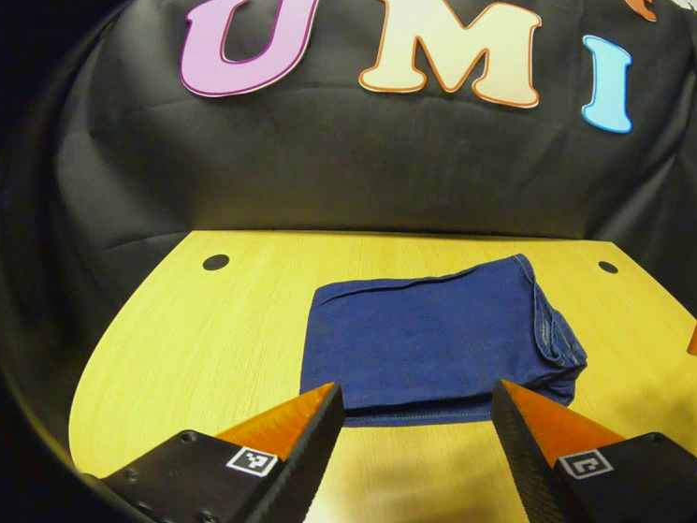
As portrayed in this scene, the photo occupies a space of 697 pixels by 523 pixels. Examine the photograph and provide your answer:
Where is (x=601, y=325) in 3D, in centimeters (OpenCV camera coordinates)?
(40.1, 12.0, 34.7)

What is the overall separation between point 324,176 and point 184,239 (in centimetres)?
38.7

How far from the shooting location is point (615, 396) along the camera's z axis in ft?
0.78

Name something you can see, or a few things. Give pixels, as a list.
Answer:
- jeans [433, 341]

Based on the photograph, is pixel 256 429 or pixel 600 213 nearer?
pixel 256 429

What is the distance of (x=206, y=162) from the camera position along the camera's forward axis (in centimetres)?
51.7

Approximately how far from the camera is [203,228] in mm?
632

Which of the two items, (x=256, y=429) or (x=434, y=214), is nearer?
(x=256, y=429)

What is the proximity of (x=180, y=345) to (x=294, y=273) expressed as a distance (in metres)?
0.24

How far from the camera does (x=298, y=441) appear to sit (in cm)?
9.5

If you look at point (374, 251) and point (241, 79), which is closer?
point (241, 79)

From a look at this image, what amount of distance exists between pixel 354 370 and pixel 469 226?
40.9 centimetres

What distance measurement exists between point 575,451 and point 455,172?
0.52m

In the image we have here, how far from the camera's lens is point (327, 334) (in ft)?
1.24

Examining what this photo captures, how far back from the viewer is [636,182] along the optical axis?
0.43 meters

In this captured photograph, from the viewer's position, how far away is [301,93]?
0.42 meters

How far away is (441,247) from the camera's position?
56.7 cm

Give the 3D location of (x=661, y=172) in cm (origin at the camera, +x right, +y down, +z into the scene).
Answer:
(73.1, -26.7, 38.8)
